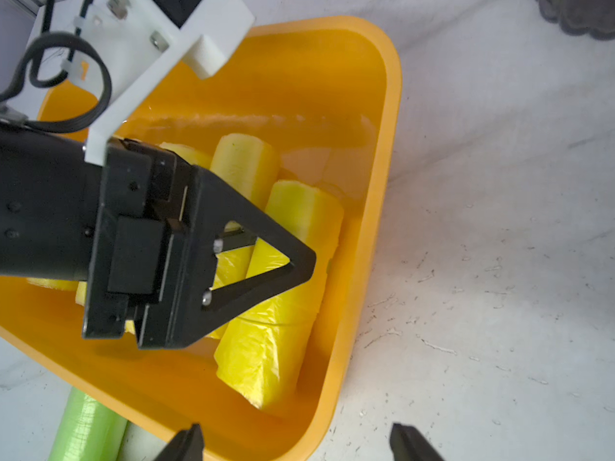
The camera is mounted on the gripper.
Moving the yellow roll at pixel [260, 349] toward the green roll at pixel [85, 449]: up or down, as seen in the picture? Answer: Down.
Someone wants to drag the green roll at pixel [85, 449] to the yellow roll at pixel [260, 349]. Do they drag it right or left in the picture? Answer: Right.
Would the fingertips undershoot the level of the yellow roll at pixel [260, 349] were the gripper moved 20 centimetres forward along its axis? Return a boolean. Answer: False
